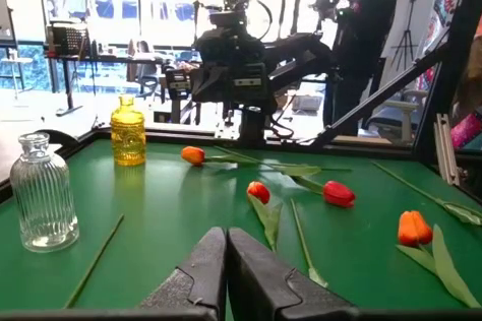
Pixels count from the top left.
Input: What planar move lines the claw up with the leaf at x=454, y=283, no forward motion, in centimeters? A rough figure will do. Just the number. Count right and up as positive.
Output: 26, -15
Input: Tell me the along-axis distance from the gripper's tips to the leaf at x=454, y=283. Give it in centimeters. A rough figure will do. Just the number.
Output: 19
Input: Along the tool's pointing axis, how far past the tip is the stem at x=72, y=300, in centimeters? A rough figure will do. Just the number.
Output: 15
Input: In the left-right direction, how far is the stem at x=72, y=300 from the fingers, in centimeters? A rough figure will do. Just the number. Count right as positive.
Output: -12
Input: In the gripper's frame of reference, is the stem at x=72, y=300 up or down from the jaws' axis, and how much, in centimeters? A rough figure will do. Just the number. Use signs: + is up.
Output: -15
